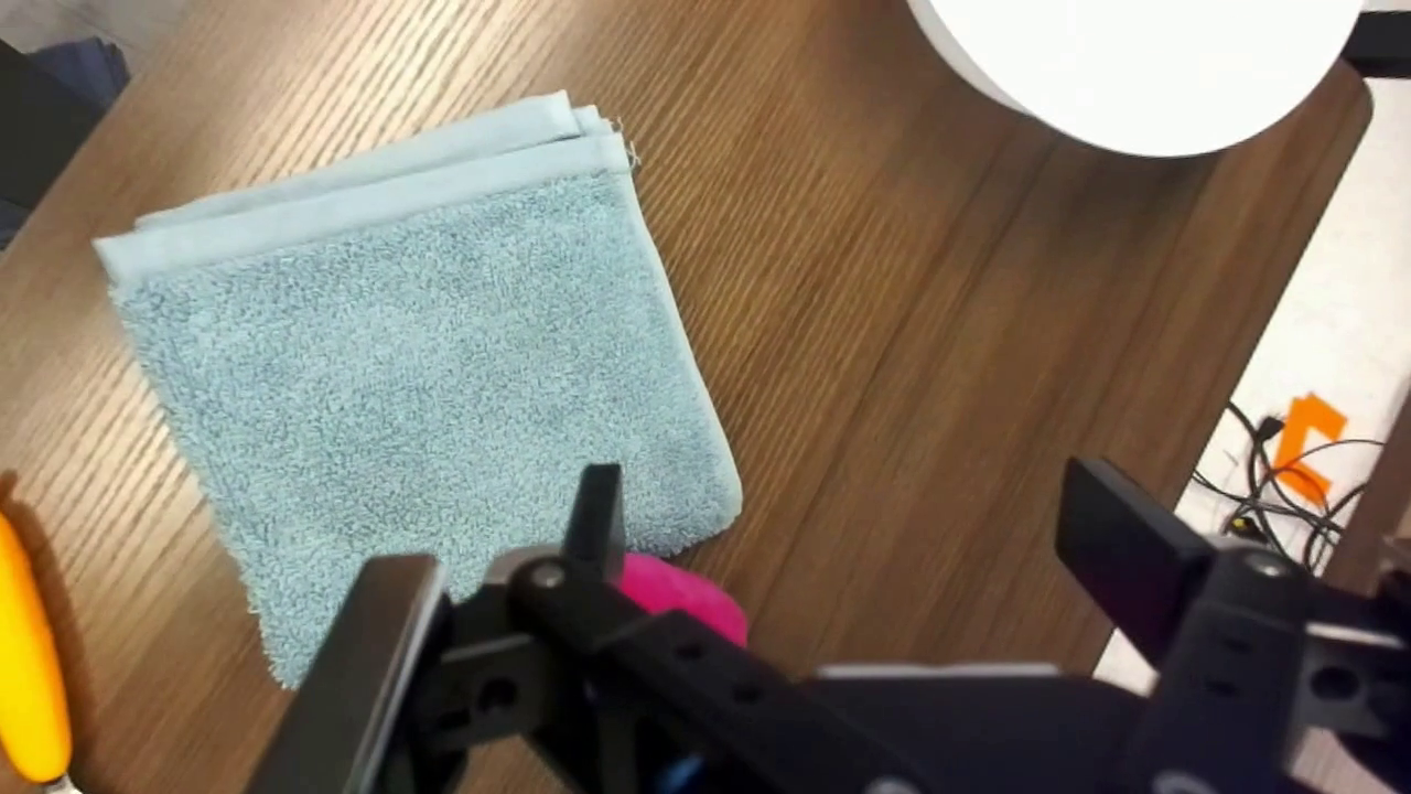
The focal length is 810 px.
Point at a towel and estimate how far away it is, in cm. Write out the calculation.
Pixel: (399, 315)
Edge pixels: (189, 461), (670, 294)
Apparent span = sqrt((670 - 189)^2 + (461 - 294)^2) = 509 px
True span: about 16.6 cm
Depth = focal length * true span / apparent span = 810 * 16.6 / 509 = 26.4 cm
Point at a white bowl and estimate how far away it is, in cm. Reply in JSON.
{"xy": [1163, 78], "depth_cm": 33.2}
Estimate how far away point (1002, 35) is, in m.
0.305
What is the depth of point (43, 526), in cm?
26.8
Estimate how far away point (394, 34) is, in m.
0.292
